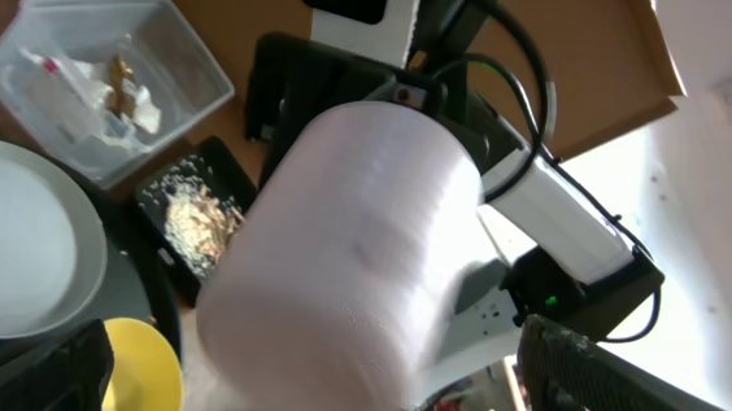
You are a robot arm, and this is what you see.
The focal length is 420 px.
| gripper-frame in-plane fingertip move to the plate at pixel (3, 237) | 28.1 centimeters left / 12.9 centimeters down |
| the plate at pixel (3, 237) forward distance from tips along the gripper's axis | 24.5 centimeters |
